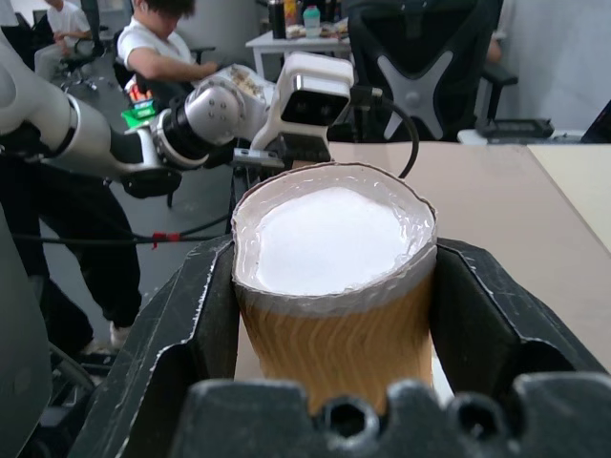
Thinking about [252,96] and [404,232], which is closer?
[404,232]

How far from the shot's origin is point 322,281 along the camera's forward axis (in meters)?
0.078

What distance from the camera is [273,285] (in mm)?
80

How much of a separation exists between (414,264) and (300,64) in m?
0.217

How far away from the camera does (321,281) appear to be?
7.8 centimetres

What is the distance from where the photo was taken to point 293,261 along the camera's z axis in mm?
87

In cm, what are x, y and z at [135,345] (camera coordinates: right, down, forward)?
(-2.6, 1.9, 5.9)

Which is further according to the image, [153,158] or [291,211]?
[153,158]

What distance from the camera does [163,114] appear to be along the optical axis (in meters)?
0.426

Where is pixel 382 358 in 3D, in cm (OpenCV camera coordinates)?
(1.8, 2.8, 8.2)

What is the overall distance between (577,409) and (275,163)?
26.4 cm

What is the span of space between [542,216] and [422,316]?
46.0 cm

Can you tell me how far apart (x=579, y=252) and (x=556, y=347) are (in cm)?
42.6

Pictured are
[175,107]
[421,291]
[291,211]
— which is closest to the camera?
[421,291]

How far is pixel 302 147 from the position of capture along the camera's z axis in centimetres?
29.7

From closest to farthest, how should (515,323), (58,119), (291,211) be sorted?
(515,323) < (291,211) < (58,119)

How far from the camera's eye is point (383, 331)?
0.256ft

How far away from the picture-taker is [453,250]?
0.270 ft

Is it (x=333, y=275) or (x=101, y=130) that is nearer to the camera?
(x=333, y=275)

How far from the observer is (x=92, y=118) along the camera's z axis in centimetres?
36.9

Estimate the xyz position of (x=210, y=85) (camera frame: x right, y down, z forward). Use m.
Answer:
(-0.087, -0.139, 0.367)
